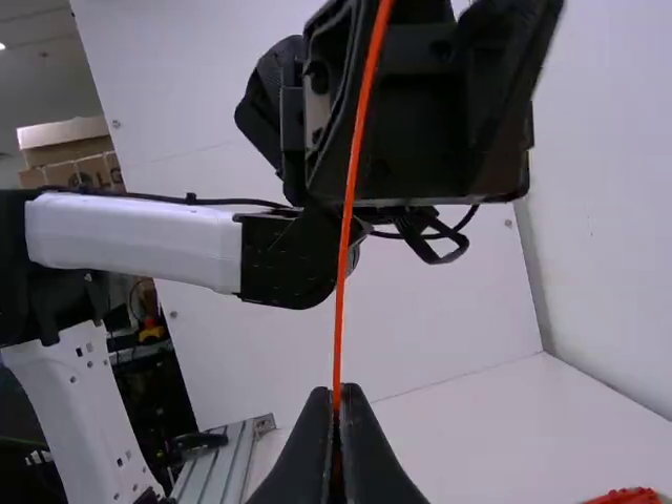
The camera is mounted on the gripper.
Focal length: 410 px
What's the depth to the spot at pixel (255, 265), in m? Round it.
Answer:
approx. 0.26 metres
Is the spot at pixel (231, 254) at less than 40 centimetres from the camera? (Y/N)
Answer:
Y
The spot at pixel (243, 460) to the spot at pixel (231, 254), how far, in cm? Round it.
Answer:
approx. 60 centimetres
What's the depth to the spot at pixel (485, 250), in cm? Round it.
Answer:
approx. 89 centimetres
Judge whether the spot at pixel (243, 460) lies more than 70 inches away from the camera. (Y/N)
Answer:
N
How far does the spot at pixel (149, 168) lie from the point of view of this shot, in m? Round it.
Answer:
approx. 0.81 metres
